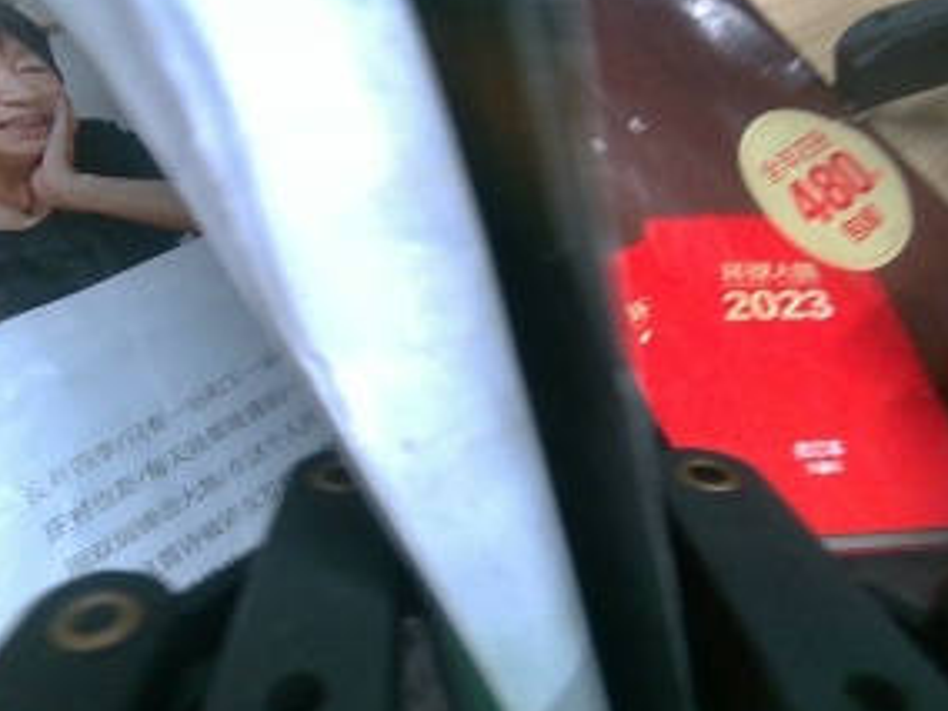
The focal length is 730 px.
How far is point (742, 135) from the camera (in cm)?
16.7
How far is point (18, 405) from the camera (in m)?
0.109
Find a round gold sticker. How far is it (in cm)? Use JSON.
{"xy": [822, 178], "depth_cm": 16.6}
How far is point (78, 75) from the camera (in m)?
0.132
